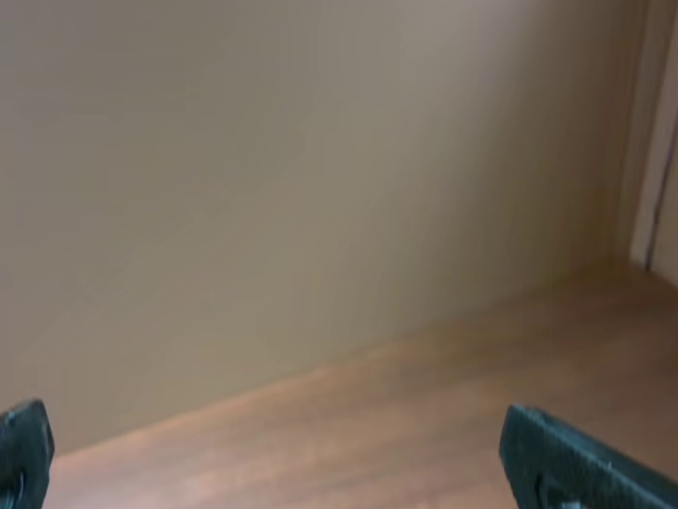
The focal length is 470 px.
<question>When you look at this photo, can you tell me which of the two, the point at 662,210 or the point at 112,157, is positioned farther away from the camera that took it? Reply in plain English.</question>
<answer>The point at 662,210, by depth.</answer>
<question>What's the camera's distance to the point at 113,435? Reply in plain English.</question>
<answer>Around 32.5 inches.</answer>
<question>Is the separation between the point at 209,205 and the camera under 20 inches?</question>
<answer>Nope</answer>
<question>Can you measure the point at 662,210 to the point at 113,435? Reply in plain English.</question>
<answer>They're about 39.2 inches apart.</answer>
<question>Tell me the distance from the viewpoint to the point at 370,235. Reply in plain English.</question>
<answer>About 28.2 inches from the camera.</answer>
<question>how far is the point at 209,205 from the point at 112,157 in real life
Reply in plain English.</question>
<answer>I get 5.4 inches.</answer>
